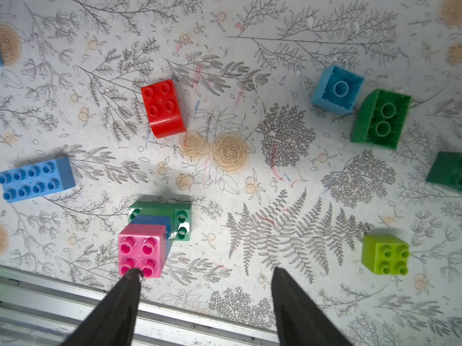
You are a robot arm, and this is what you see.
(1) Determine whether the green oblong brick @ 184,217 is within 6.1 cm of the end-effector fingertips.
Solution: no
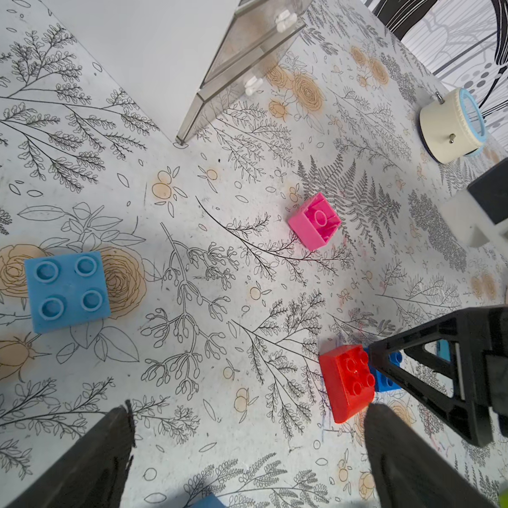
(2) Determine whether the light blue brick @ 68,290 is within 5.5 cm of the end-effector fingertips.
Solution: no
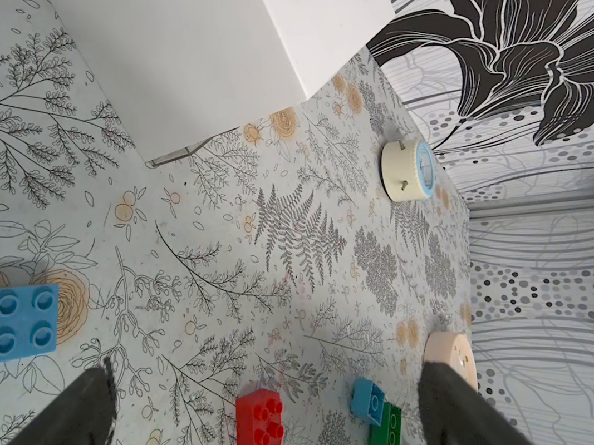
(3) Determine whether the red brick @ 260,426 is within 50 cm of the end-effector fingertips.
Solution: yes
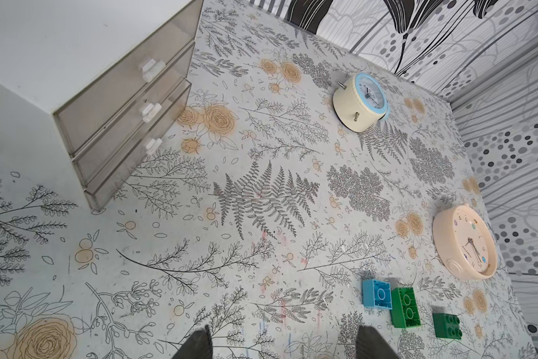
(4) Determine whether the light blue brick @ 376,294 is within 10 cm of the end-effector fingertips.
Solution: no
